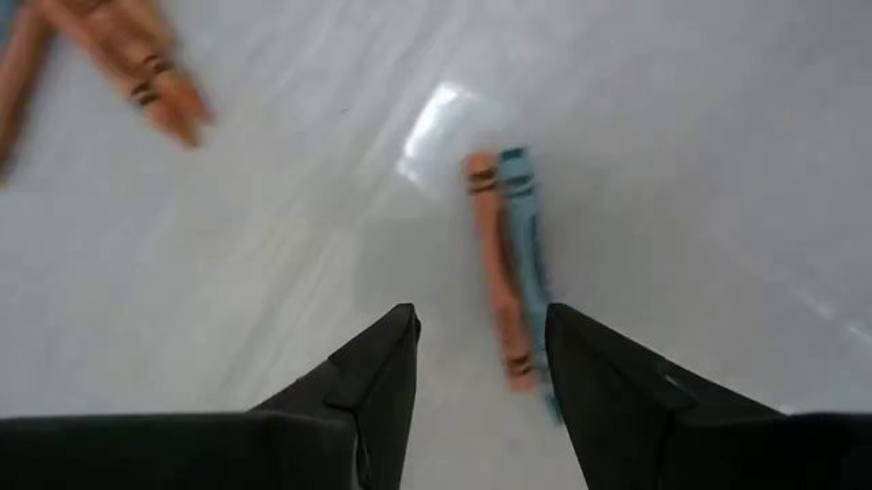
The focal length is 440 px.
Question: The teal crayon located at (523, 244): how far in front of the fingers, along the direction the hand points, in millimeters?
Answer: 26 millimeters forward.

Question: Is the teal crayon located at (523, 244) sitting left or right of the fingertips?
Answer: Right, judging by the image.

